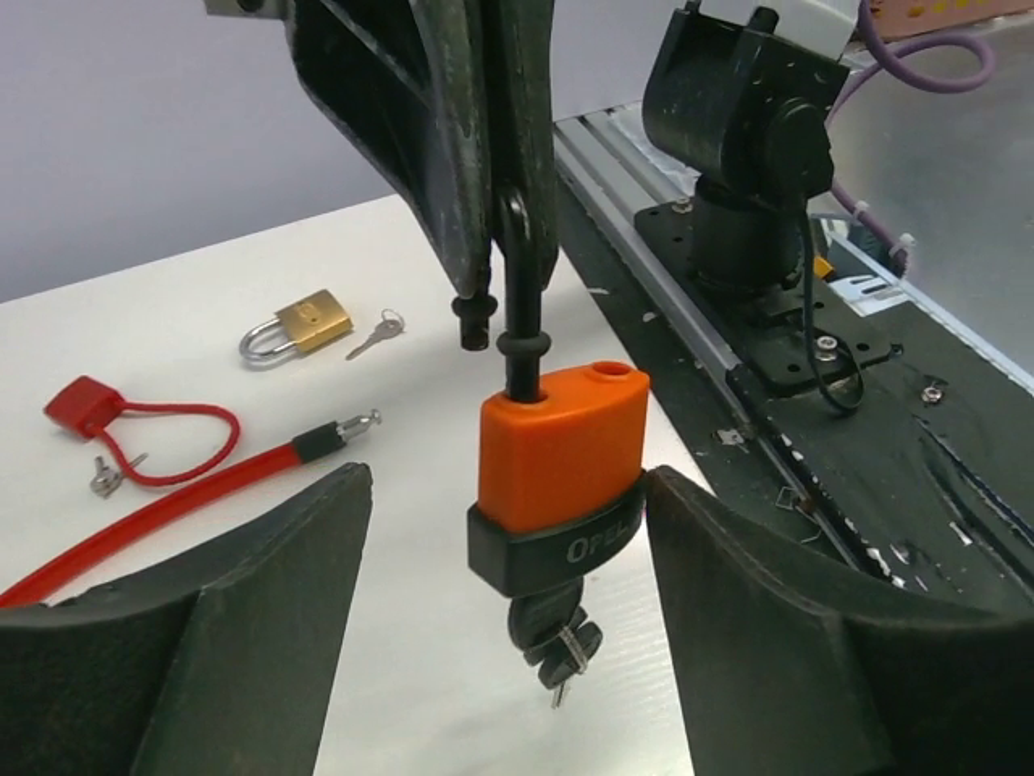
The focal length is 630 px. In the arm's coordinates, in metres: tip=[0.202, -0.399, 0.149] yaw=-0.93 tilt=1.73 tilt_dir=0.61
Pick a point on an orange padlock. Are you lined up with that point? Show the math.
Orange padlock: pixel (564, 442)
Where the gripper would land if lowered vertically: (570, 709)
Offset right in the picture ≈ 0.016 m
Offset up in the picture ≈ -0.013 m, after correcting for the viewing angle (in raw pixels, the point is above the landing spot)
Picture right, in the arm's axes = (cos(yaw), sin(yaw)) = (cos(-0.93), sin(-0.93)) = (0.598, -0.802)
Picture up, in the arm's axes = (-sin(yaw), cos(yaw)) = (0.802, 0.598)
Move = offset right · picture right + offset up · picture up = 0.016 · (0.598, -0.802) + (-0.013) · (0.802, 0.598) = (-0.001, -0.021) m
New position = tip + move = (0.202, -0.399) + (-0.001, -0.021) = (0.201, -0.420) m
Length of the move = √((-0.001)² + (-0.021)²) = 0.021 m
Lined up (within 0.02 m)? 0.021 ≥ 0.02, so no
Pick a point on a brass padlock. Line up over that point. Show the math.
Brass padlock: pixel (299, 324)
Where the gripper would land if lowered vertically: (570, 709)
Offset right in the picture ≈ -0.162 m
Offset up in the picture ≈ 0.248 m
Picture right, in the arm's axes = (cos(yaw), sin(yaw)) = (cos(-0.93), sin(-0.93)) = (0.598, -0.802)
Picture up, in the arm's axes = (-sin(yaw), cos(yaw)) = (0.802, 0.598)
Move = offset right · picture right + offset up · picture up = -0.162 · (0.598, -0.802) + 0.248 · (0.802, 0.598) = (0.102, 0.278) m
New position = tip + move = (0.202, -0.399) + (0.102, 0.278) = (0.304, -0.121) m
Length of the move = √(0.102² + 0.278²) = 0.296 m
Lined up before the move (within 0.02 m)? 0.296 ≥ 0.02, so no
